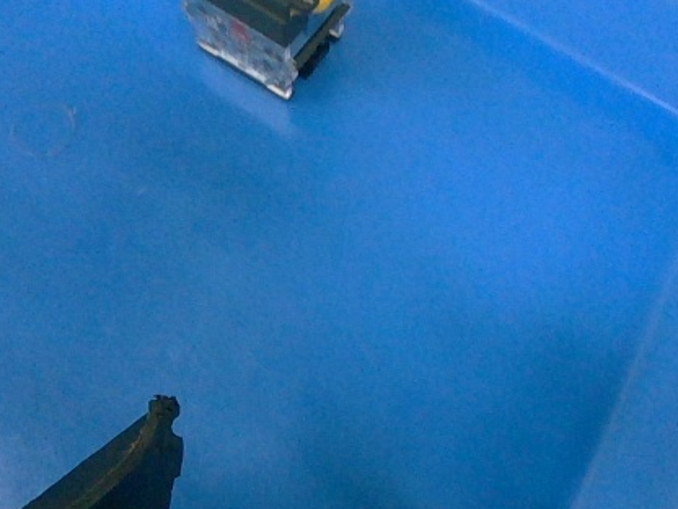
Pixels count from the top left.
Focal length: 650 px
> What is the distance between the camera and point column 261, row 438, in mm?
Maybe 158 millimetres.
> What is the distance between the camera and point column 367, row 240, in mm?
Maybe 177 millimetres.
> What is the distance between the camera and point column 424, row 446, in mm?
Maybe 159 millimetres.
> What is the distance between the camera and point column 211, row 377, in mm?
Maybe 162 millimetres.
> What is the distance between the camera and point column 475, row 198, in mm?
Maybe 184 millimetres.
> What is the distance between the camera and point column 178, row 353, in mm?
Maybe 164 millimetres.
